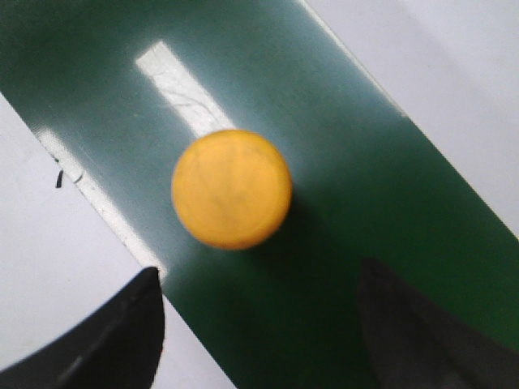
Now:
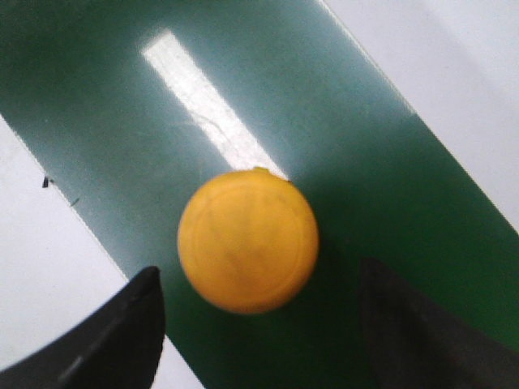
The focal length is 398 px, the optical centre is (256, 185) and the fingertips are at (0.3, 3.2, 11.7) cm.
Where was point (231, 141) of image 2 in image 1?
[219, 120]
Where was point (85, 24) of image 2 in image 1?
[83, 19]
